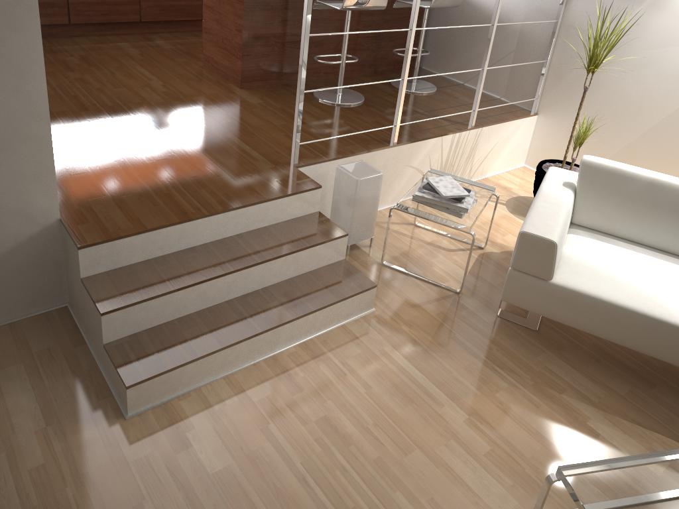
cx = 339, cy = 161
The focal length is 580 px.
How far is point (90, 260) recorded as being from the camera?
2.35m

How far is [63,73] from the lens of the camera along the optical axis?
4.15 m

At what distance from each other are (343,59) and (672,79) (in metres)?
2.18

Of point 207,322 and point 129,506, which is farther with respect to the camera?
point 207,322

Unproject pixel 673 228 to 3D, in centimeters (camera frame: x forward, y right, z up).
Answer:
(285, 164, -33)

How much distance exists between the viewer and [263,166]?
124 inches

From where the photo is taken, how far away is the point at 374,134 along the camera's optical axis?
3.76 m

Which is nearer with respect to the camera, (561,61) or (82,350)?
(82,350)

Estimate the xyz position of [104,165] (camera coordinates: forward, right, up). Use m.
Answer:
(2.95, -1.19, -0.02)

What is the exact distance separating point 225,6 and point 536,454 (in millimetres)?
3427

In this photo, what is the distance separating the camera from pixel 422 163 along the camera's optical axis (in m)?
3.88

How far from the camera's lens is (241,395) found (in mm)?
2287

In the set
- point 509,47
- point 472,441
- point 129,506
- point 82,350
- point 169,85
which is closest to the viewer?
point 129,506

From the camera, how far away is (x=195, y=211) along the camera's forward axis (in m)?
2.64

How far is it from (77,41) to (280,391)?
151 inches

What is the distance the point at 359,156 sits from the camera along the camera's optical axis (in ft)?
11.4

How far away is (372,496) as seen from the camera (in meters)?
1.96

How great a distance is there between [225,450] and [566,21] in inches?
143

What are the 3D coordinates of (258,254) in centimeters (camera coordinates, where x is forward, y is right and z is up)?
(265, -37, -42)

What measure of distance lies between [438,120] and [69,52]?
296 centimetres

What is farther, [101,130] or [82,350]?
[101,130]

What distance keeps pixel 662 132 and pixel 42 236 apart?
3701 millimetres

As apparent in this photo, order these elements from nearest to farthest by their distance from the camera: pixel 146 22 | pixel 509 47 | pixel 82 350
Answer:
pixel 82 350 < pixel 509 47 < pixel 146 22
